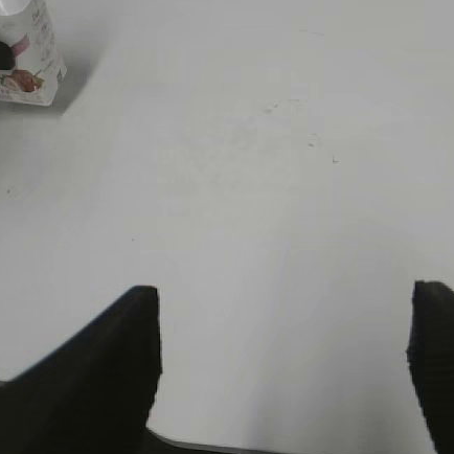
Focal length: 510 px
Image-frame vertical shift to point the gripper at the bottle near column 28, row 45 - up
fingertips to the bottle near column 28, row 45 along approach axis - 0.35 m
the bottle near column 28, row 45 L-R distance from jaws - 0.20 m left
